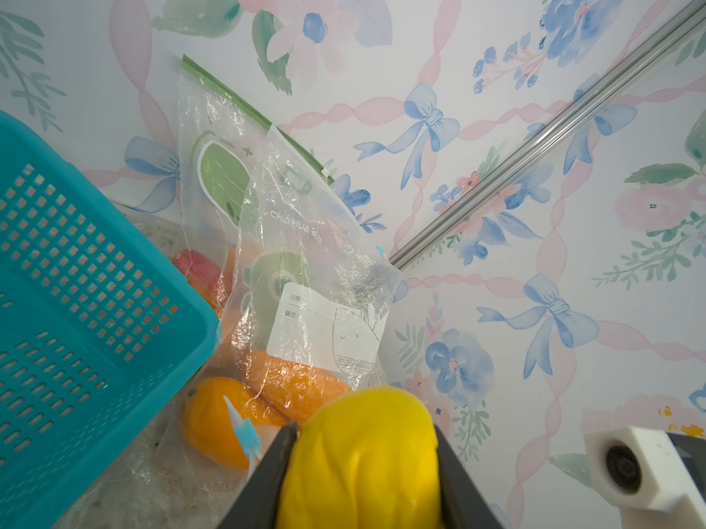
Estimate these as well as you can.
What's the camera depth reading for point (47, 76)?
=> Approximately 12.5 inches
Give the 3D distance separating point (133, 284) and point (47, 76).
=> Approximately 9.1 inches
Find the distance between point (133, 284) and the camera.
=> Approximately 11.2 inches
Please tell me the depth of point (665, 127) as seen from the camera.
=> Approximately 20.6 inches
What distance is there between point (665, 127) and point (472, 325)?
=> Approximately 19.0 inches
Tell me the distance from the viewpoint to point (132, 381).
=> Approximately 11.3 inches
